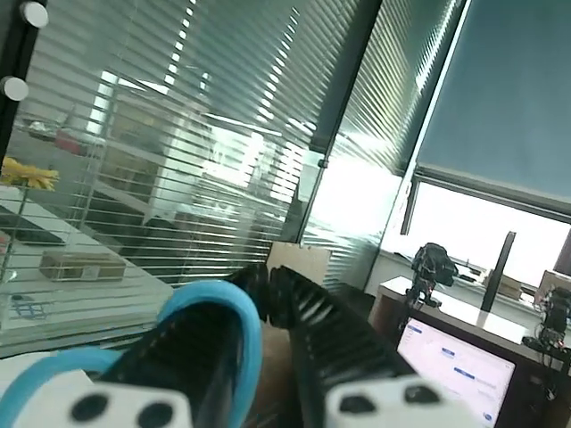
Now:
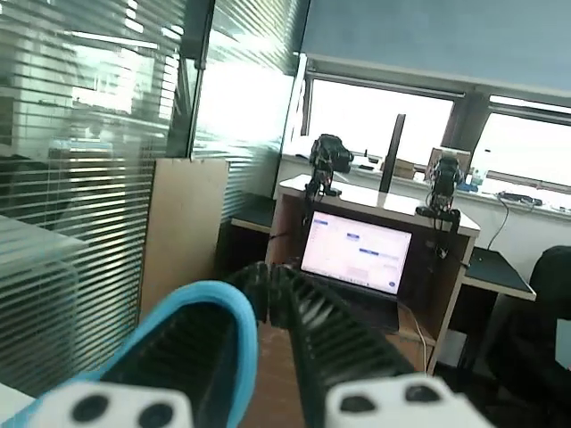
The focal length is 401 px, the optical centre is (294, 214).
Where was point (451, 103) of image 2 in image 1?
[568, 226]
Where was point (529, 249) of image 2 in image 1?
out of view
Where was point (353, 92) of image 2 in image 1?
[461, 201]
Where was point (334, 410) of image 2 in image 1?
on the gripper
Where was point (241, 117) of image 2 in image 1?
[348, 211]
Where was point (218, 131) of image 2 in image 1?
[326, 222]
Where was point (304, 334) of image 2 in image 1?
on the gripper
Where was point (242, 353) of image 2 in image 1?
on the gripper
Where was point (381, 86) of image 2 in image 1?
[491, 199]
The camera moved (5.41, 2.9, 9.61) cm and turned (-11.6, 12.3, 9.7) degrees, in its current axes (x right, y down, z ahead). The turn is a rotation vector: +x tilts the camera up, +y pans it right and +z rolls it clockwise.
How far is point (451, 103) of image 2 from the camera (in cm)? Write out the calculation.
Match in image 1: (568, 226)
Lens distortion: small
Corrected for the turn = (568, 226) rotated by (11.6, -12.3, -9.7) degrees = (453, 112)
Shift in y = 112 - 103 = 9 px, too small to triangulate
Depth: about 244.0 cm
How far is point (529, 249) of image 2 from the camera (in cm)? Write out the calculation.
Match in image 1: out of view, so can't triangulate
Depth: about 237.0 cm
